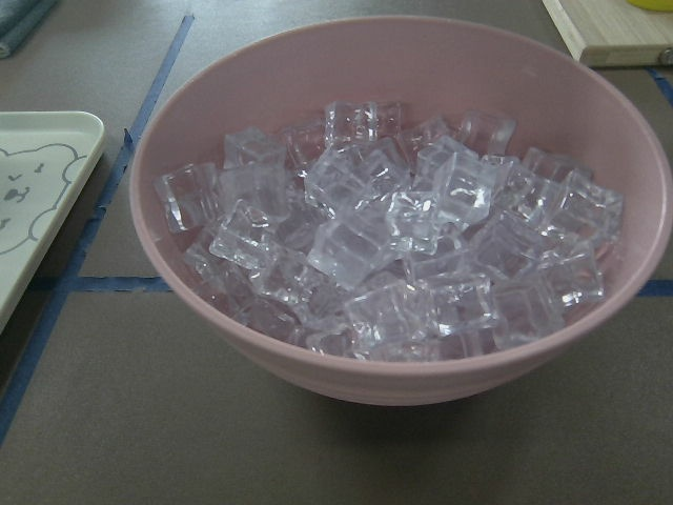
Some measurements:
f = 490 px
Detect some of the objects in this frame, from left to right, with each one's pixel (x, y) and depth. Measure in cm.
white tray: [47, 158], 34.3 cm
clear plastic ice cube: [188, 195], 20.1 cm
clear plastic ice cube: [244, 238], 18.7 cm
clear plastic ice cube: [250, 145], 23.4 cm
clear plastic ice cube: [262, 186], 20.7 cm
clear plastic ice cube: [305, 141], 25.9 cm
clear plastic ice cube: [399, 311], 17.1 cm
pink bowl: [431, 65], 25.7 cm
clear plastic ice cube: [462, 303], 17.8 cm
clear plastic ice cube: [464, 185], 20.5 cm
clear plastic ice cube: [482, 132], 25.4 cm
clear plastic ice cube: [506, 247], 19.6 cm
clear plastic ice cube: [529, 312], 17.5 cm
clear plastic ice cube: [556, 167], 22.1 cm
clear plastic ice cube: [592, 211], 19.6 cm
wooden cutting board: [595, 33], 39.3 cm

